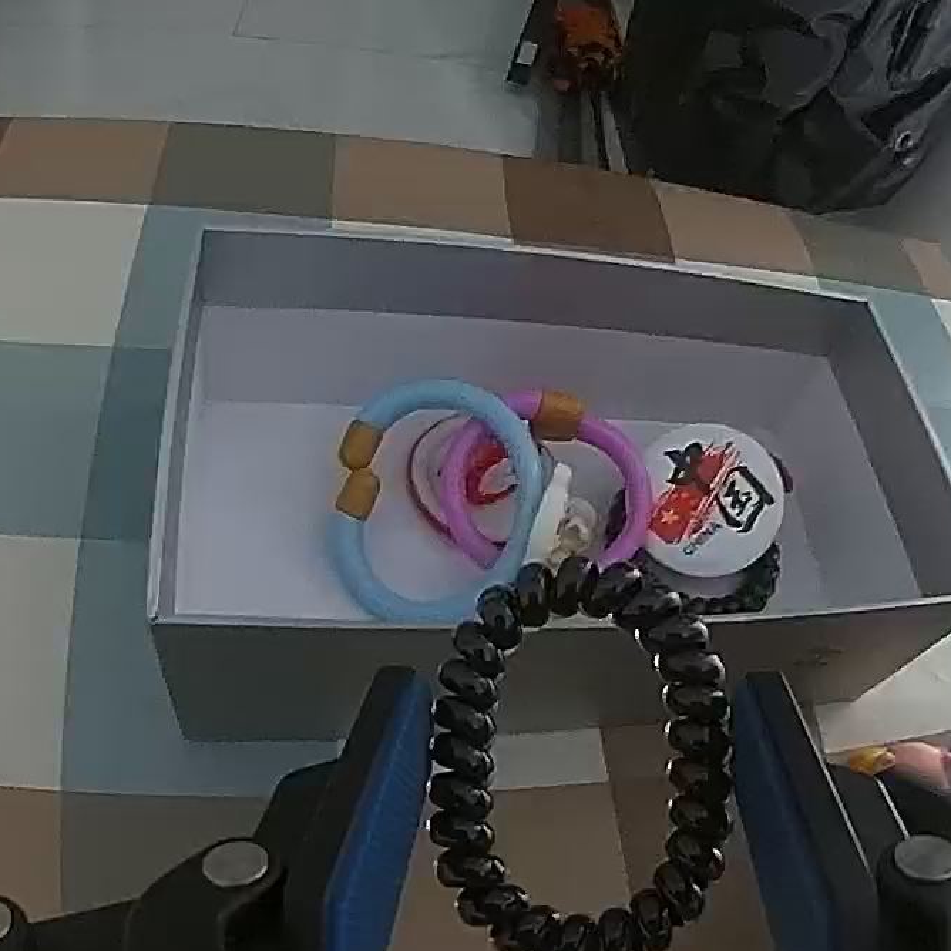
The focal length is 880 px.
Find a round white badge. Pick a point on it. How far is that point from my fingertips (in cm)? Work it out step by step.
Where the fingertips would meet: at (573, 710), depth ~ 13.1 cm
Round white badge: at (711, 498), depth ~ 23.0 cm
Forward = object depth - fingertip depth = 23.0 - 13.1 = 9.9 cm
Right of the fingertips ~ 3.6 cm
Down from the fingertips ~ -3.0 cm
Total distance = sqrt(forward**2 + right**2 + down**2) = sqrt(9.9**2 + 3.6**2 + (-3.0)**2) = 11.0 cm
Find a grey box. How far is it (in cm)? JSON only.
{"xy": [561, 672], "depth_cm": 17.0}
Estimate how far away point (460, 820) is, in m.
0.103
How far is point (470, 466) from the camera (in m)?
0.215
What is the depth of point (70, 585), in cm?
18.2
